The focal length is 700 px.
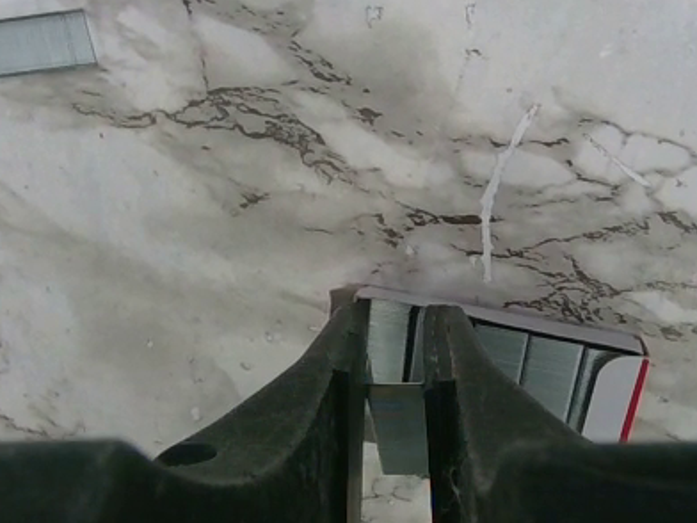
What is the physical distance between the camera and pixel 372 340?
0.568ft

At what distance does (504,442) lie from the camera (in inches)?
3.02

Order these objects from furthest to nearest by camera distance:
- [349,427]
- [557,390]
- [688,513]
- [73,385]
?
[73,385] > [557,390] > [349,427] > [688,513]

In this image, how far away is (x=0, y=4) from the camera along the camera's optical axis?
169mm

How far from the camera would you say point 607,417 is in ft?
0.512

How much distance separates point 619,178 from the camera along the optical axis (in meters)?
0.146

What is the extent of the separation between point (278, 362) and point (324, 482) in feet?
0.377

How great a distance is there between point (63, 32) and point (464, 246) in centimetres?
10.5

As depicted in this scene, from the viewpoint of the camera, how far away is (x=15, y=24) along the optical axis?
17.0 centimetres

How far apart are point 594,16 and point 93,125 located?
119mm

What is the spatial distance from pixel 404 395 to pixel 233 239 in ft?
0.200

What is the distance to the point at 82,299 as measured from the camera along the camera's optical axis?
0.196 meters

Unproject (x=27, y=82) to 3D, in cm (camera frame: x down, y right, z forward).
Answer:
(-4.3, -7.7, 17.5)

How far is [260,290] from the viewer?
180 millimetres

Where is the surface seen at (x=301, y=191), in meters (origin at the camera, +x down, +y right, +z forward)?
(-0.017, -0.011, 0.167)

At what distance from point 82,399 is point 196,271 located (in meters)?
0.058

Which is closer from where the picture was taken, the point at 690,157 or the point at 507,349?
the point at 690,157

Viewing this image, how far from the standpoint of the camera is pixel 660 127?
13.9 centimetres

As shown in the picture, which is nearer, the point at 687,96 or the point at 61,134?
the point at 687,96

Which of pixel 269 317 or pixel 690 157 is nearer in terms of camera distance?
pixel 690 157

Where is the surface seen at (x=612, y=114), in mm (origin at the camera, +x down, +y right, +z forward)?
(-31, 56, 141)

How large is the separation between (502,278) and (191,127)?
0.266 ft

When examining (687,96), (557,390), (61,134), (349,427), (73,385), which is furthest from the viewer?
(73,385)
